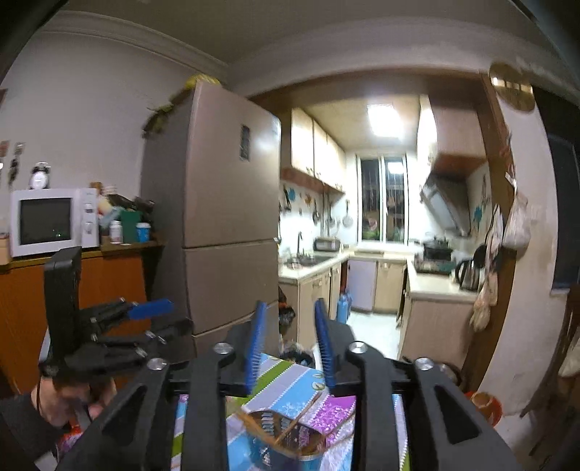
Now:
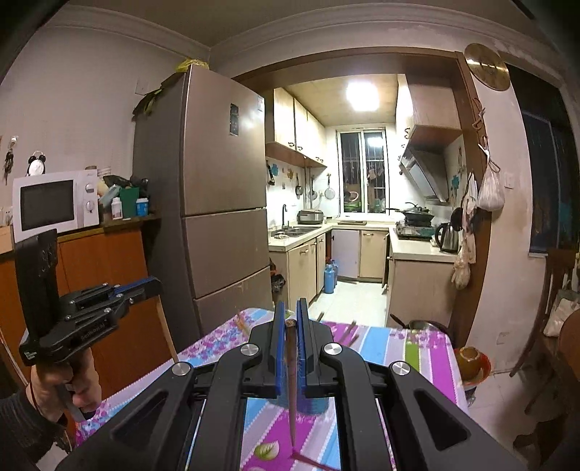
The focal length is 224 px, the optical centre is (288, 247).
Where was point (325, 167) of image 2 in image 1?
[344, 193]
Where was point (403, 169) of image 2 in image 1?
[423, 198]
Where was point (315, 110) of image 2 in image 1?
[335, 133]
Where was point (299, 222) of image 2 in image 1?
[315, 250]
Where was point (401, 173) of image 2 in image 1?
[422, 202]
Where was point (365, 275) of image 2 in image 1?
[380, 306]
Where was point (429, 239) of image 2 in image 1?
[448, 275]
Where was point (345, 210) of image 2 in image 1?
[363, 238]
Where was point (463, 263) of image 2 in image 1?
[484, 304]
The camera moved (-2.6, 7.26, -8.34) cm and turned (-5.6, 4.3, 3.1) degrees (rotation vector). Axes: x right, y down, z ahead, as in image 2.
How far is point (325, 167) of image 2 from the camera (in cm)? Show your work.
In image 1: (344, 193)
Lens distortion: small
Without the rotation = (344, 193) rotated by (5.6, -4.3, -3.1) degrees = (324, 168)
Disparity in x = 324 - 325 = -1 px, too small to triangulate
Depth ≈ 325.0 cm
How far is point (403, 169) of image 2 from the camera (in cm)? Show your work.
In image 1: (423, 198)
Lens distortion: too large to triangulate
Depth ≈ 272.2 cm
